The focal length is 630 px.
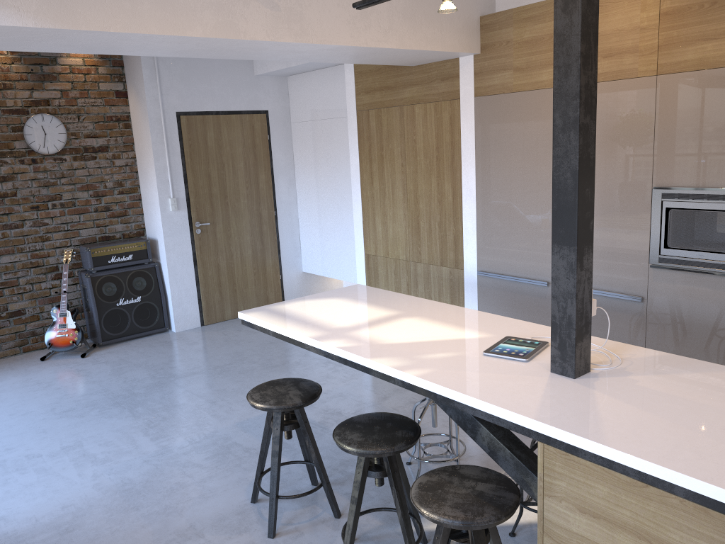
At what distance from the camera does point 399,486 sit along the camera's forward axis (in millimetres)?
2468

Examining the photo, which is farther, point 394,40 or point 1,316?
point 1,316

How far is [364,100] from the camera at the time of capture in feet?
16.2

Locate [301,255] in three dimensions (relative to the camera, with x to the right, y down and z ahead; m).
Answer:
(-0.68, -0.30, 7.07)

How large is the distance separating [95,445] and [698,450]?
11.3ft

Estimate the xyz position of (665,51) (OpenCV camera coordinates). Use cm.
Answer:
(149, -113, 309)

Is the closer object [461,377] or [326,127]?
[461,377]

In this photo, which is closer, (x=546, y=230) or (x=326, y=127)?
(x=546, y=230)

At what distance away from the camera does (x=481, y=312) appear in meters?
3.05

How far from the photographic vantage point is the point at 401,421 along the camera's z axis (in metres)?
2.57

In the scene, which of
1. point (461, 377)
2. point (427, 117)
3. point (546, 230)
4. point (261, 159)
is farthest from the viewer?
point (261, 159)

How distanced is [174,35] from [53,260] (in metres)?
3.86

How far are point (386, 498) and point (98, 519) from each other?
143 centimetres

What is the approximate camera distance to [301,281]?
23.4 ft

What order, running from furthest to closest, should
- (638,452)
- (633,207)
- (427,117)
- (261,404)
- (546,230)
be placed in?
(427,117) > (546,230) > (633,207) > (261,404) > (638,452)

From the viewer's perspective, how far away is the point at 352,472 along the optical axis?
342 cm

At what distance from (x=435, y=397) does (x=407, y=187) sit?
2728mm

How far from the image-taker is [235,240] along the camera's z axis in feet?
21.4

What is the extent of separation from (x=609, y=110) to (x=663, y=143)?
1.14 feet

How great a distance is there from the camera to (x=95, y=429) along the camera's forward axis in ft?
13.6

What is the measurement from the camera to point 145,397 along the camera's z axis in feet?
15.2

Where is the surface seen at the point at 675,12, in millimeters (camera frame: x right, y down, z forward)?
(1510, -1297, 3025)

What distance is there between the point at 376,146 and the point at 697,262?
2544 millimetres
